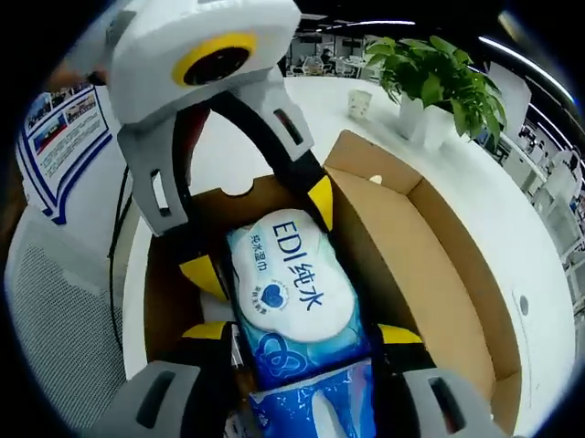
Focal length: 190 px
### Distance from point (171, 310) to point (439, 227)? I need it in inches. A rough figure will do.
11 in

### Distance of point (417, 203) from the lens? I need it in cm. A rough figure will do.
22 cm

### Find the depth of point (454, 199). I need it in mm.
276 mm

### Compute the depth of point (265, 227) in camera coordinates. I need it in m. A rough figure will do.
0.16 m

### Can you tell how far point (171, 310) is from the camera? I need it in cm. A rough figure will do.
12 cm

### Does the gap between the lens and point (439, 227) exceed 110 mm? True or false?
true

